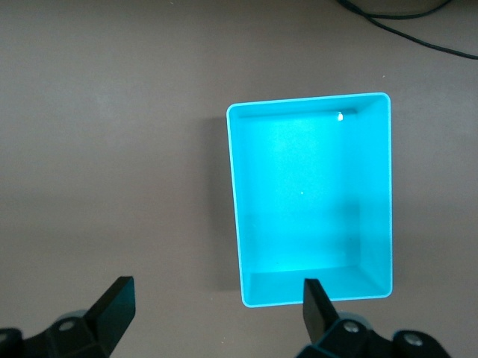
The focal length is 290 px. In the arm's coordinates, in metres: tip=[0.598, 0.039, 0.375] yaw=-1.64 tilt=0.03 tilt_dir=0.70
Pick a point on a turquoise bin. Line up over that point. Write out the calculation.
Turquoise bin: at (311, 158)
Spot straight below the gripper: (235, 203)
Error right in the picture ≈ 0.134 m
Error up in the picture ≈ 0.063 m
Picture right, in the arm's axes = (cos(yaw), sin(yaw)) = (cos(-1.64), sin(-1.64)) = (-0.069, -0.998)
Picture up, in the arm's axes = (-sin(yaw), cos(yaw)) = (0.998, -0.069)
Move = error right * picture right + error up * picture up = 0.134 * (-0.069, -0.998) + 0.063 * (0.998, -0.069) = (0.054, -0.138) m
Target = tip + move = (0.598, 0.039) + (0.054, -0.138) = (0.652, -0.099) m
Distance to move = sqrt(0.054^2 + (-0.138)^2) = 0.148 m
Lined up already (within 0.02 m)? 0.148 >= 0.02, so no
